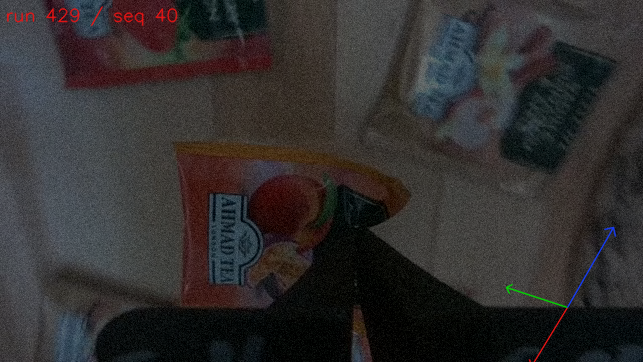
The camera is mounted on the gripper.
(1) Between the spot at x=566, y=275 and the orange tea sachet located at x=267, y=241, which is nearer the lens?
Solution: orange tea sachet located at x=267, y=241
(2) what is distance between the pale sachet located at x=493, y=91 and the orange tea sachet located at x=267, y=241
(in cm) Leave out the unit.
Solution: 9
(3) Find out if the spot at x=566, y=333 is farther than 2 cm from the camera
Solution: Yes
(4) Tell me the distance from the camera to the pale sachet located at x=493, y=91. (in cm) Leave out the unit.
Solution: 11
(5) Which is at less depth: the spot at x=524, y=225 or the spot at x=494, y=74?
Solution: spot at x=494, y=74
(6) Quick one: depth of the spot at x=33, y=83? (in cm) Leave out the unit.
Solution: 12
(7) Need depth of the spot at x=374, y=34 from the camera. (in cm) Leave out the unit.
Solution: 11
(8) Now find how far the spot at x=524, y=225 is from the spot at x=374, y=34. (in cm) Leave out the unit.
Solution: 10
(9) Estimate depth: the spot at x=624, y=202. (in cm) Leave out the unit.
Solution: 13
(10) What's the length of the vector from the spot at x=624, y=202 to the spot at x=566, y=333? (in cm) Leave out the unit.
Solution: 13
